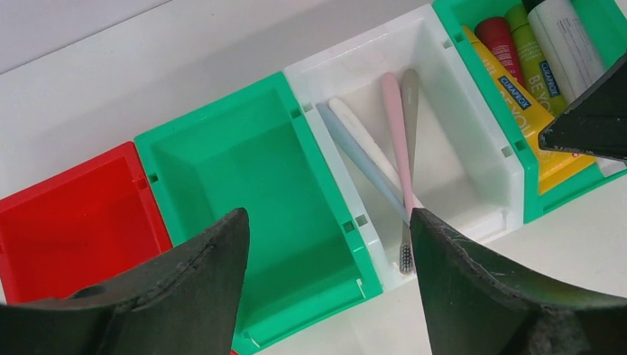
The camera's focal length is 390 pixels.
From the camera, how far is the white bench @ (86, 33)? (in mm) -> 393 mm
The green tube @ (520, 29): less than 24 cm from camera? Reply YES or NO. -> NO
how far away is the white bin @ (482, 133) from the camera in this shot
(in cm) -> 27 cm
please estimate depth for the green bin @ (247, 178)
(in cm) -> 35 cm
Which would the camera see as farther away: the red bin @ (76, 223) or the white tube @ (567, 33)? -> the red bin
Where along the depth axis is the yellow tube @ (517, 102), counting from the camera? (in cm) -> 28 cm
